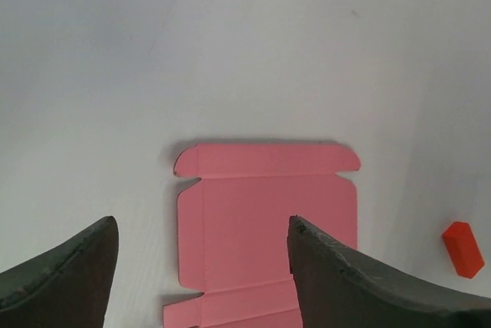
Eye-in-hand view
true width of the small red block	0.03 metres
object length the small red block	0.05 metres
